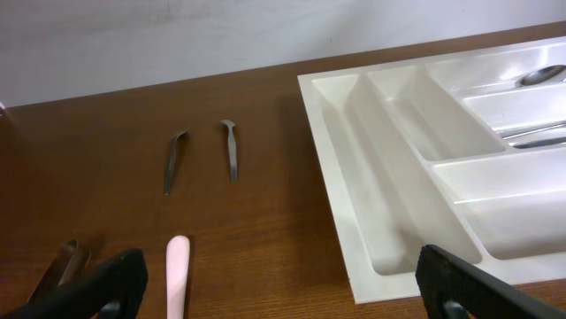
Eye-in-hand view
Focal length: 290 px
What lateral offset do the fingertips have to make up to be aligned with the tray at (388, 204)? [m] Number only. Use signs: + is right.
0.107
does the gripper need to shift right to line up with the pink handle at (178, 265)
Yes or no?
no
Measured only along the gripper's pointing direction, how far away from the fingertips is the tray at (388, 204)? [m] Number only.
0.173
How much more forward travel do the fingers need to be level with the pink handle at (178, 265)? [m] Number only.
0.120
